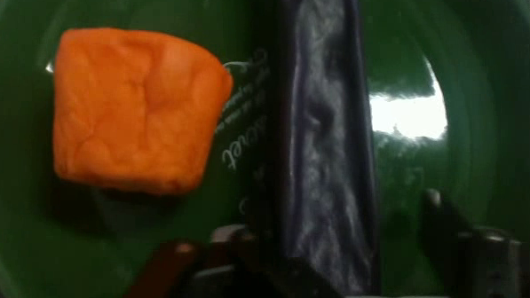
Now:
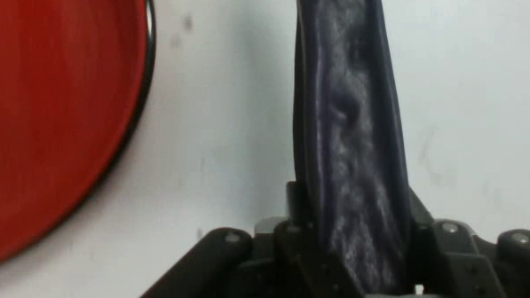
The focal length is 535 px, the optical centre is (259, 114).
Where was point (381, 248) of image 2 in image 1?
moved
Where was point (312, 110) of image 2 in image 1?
moved
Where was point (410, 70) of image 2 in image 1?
out of view
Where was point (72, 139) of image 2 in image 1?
out of view
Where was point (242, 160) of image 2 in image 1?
out of view
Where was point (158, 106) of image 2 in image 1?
out of view
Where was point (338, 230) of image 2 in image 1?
moved
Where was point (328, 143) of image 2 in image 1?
moved
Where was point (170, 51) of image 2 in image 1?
out of view
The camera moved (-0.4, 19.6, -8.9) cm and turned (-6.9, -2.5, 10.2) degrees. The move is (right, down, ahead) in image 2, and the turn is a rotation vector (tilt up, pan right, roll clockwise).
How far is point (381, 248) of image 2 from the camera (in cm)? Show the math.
Same point in image 1: it moved, so can't triangulate
Depth: about 14.3 cm
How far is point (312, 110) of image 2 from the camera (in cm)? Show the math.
Same point in image 1: it moved, so can't triangulate
Depth: about 15.6 cm
